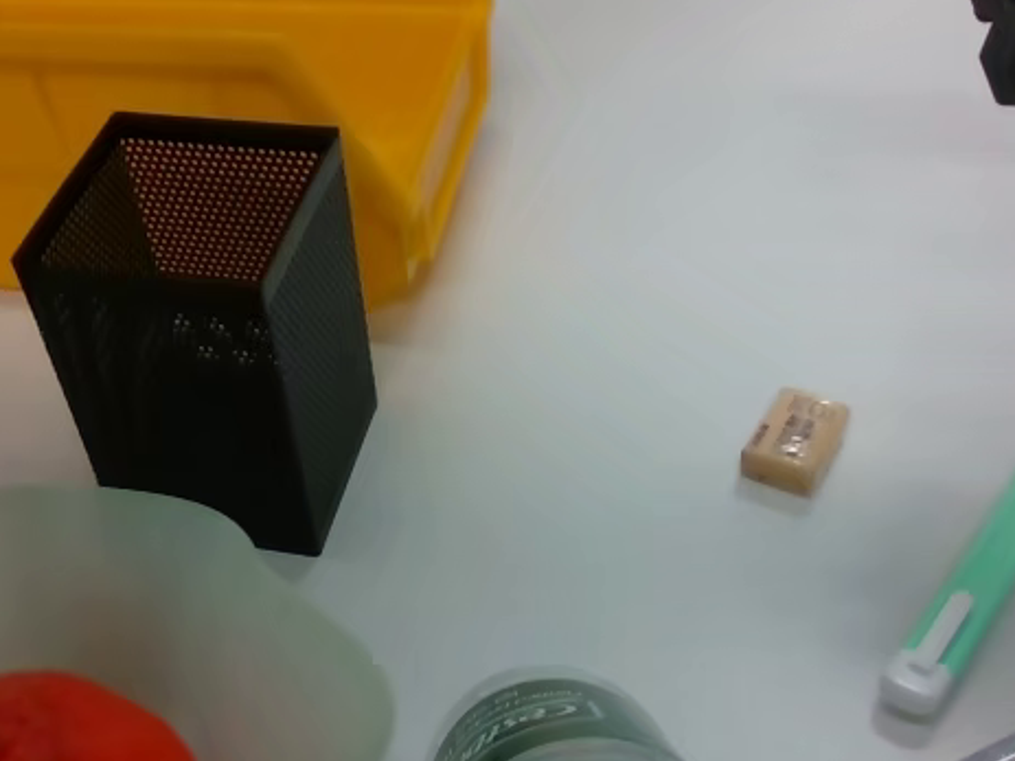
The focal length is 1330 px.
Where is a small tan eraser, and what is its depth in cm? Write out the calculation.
Pixel: (790, 455)
Edges: (756, 429), (833, 453)
Span in pixels = √((833 - 756)² + (453 - 429)²) = 81 px
Actual span ≈ 2.4 cm
Depth = focal length × actual span / span in pixels = 1330 × 2.4 / 81 = 39.4 cm
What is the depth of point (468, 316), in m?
0.484
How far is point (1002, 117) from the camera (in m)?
0.526
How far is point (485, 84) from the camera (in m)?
0.521
